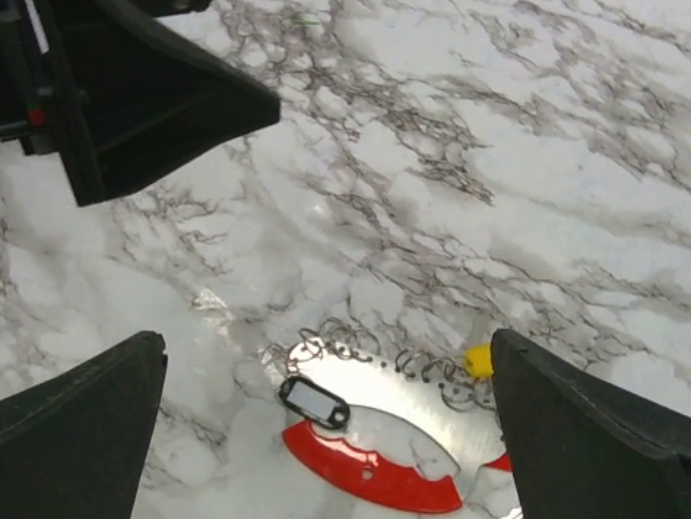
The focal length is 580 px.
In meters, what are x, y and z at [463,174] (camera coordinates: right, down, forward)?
(0.094, -0.068, 0.459)

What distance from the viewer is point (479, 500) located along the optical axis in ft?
1.130

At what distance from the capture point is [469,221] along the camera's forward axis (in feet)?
1.437

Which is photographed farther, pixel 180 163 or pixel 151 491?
pixel 151 491

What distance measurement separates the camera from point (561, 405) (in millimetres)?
99

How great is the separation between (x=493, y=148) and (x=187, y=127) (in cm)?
31.8

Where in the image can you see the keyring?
(314, 404)

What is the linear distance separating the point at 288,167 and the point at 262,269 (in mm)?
94

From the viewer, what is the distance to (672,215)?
43.4 centimetres

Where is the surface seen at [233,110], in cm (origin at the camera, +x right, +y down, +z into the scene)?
(-4.2, -5.5, 21.5)

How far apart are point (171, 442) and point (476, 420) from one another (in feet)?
0.649

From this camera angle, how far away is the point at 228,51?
0.534 meters

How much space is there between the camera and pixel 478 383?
0.379 metres

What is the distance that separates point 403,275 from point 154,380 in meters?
0.291

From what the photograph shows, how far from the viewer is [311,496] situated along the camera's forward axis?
0.350m

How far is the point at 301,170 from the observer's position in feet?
1.531

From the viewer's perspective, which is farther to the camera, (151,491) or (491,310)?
(491,310)
